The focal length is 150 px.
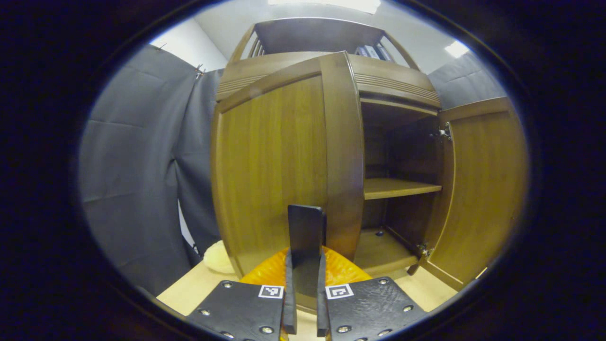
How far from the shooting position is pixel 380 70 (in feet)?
0.847

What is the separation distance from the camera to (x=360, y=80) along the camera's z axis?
10.11 inches
